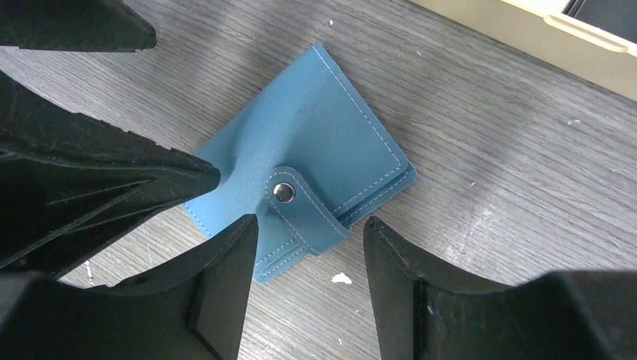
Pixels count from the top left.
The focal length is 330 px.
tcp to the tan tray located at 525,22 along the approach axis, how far 3.0 cm.
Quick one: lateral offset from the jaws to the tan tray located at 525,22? 7.5 cm right.
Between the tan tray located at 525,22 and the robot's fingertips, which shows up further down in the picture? The robot's fingertips.
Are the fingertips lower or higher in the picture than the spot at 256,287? Higher.
